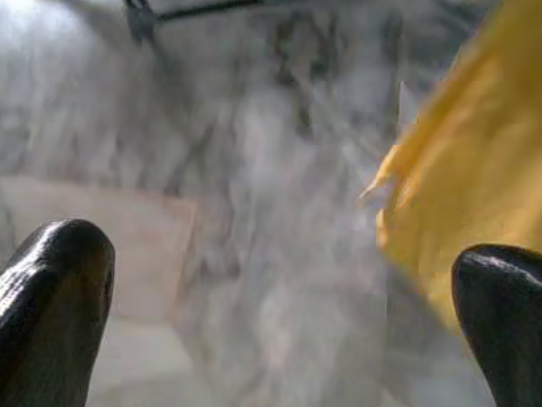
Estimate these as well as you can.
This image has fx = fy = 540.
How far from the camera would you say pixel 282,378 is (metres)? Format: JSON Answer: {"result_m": 0.702}
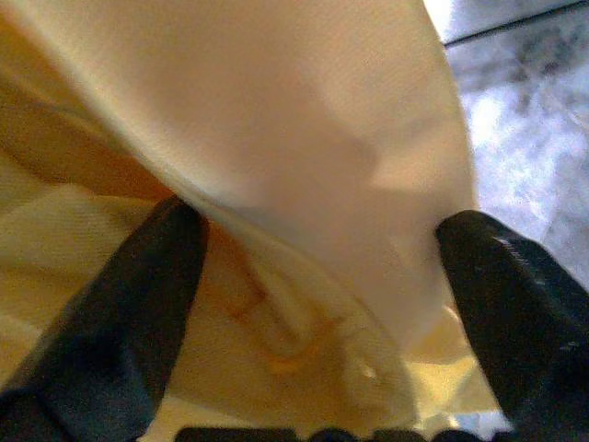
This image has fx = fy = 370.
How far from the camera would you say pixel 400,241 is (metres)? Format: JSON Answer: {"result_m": 0.095}
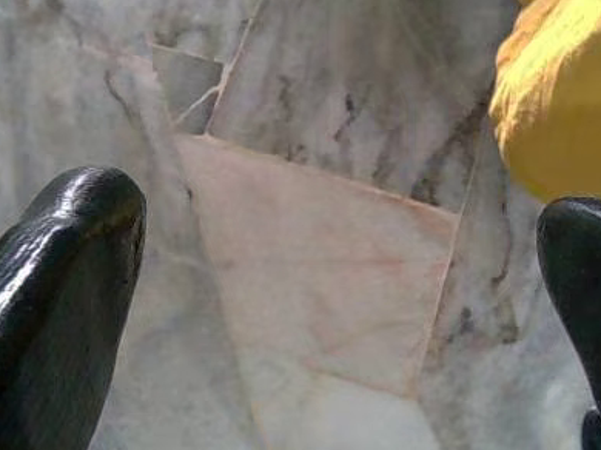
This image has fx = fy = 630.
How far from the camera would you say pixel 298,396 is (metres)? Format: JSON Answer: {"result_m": 0.638}
